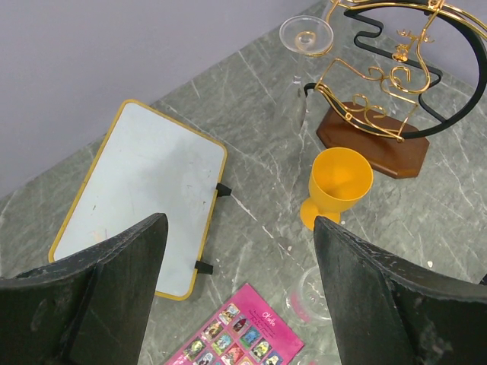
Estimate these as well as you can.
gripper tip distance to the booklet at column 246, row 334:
38.2 cm.
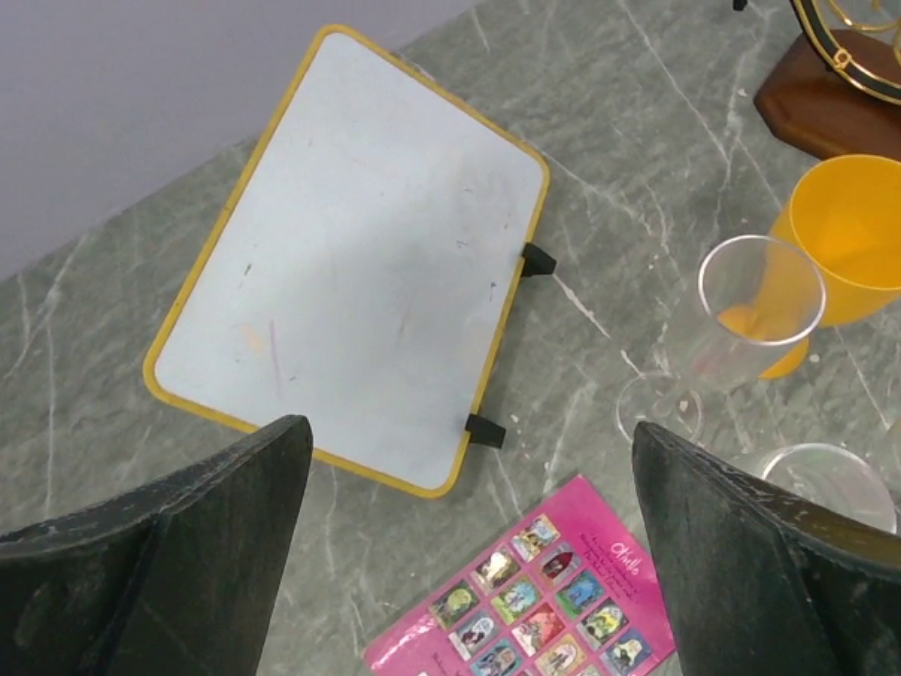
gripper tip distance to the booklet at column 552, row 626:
29.8 cm.
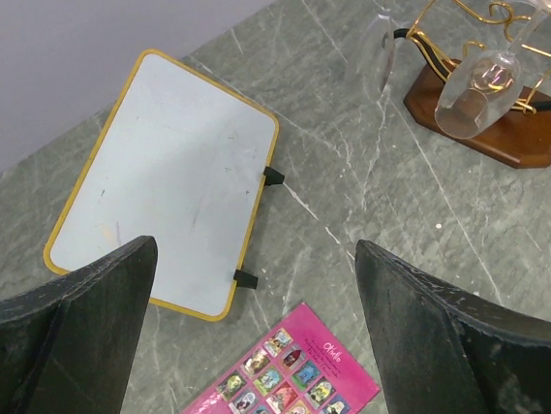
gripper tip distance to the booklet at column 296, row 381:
34.4 cm.
